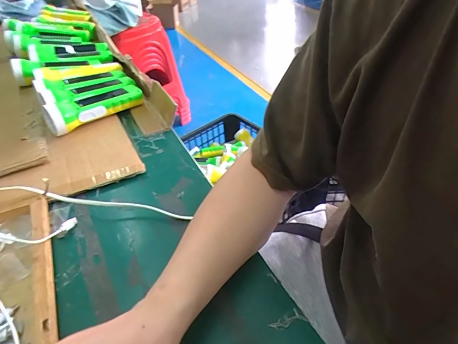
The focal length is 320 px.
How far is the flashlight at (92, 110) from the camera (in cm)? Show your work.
Edge pixels: (45, 121), (142, 95)
Actual size ≈ 18.0 cm
Size in pixels = √((142 - 45)² + (121 - 95)²) = 100 px
Depth = focal length · actual size / size in pixels = 320 · 18.0 / 100 = 57.6 cm
